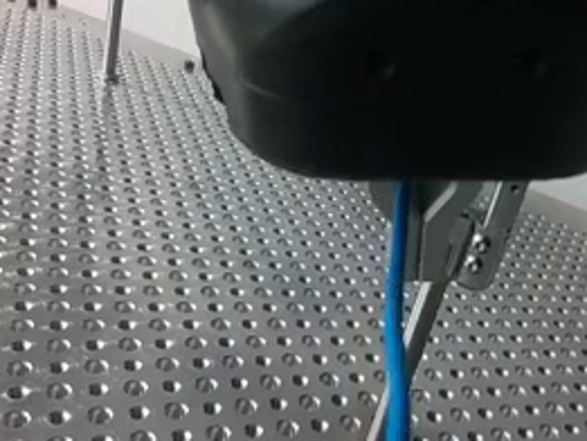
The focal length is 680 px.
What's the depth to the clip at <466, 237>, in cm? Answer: 19.4 cm
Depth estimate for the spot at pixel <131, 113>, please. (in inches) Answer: 22.4 in
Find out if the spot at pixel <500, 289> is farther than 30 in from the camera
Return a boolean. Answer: false
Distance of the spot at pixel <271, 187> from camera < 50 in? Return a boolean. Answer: true
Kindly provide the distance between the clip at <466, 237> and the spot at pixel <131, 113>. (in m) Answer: 0.426 m
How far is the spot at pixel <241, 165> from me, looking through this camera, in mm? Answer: 526 mm
